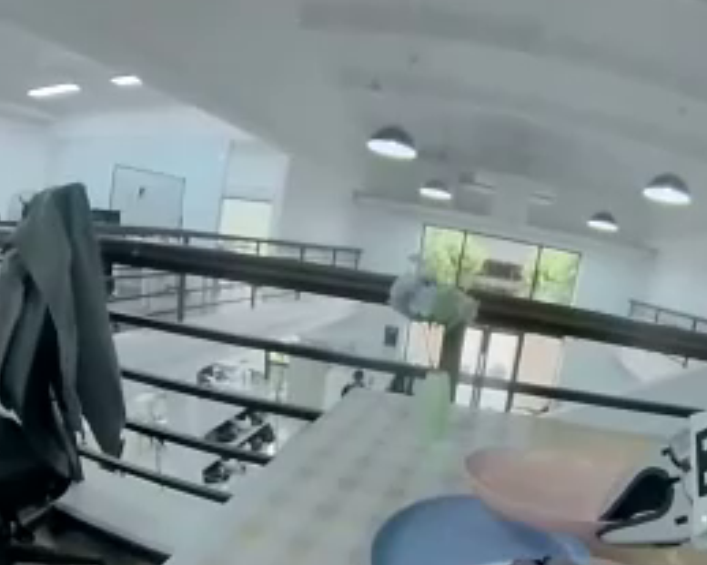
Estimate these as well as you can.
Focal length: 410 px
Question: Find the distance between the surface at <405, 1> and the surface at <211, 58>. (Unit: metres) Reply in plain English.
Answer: About 1.87m.

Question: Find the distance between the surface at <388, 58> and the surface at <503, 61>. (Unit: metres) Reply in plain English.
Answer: About 1.30m.

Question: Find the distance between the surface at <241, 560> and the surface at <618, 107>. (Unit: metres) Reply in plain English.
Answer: About 4.96m.

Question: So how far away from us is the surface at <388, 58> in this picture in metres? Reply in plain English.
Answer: I'd estimate 4.67m.

